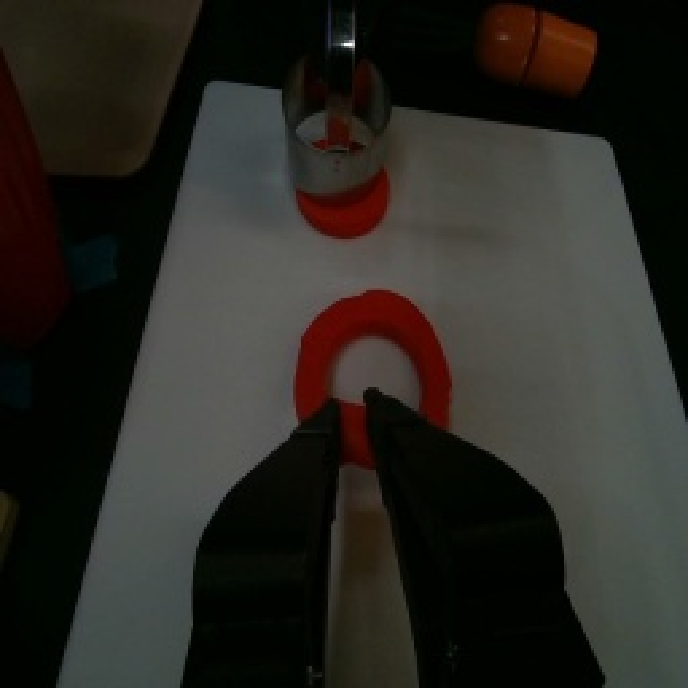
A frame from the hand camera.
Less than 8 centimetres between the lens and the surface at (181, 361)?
No
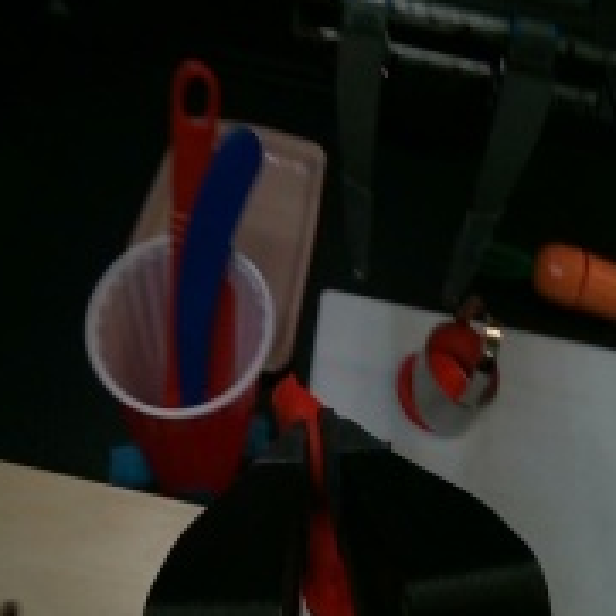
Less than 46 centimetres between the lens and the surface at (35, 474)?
Yes
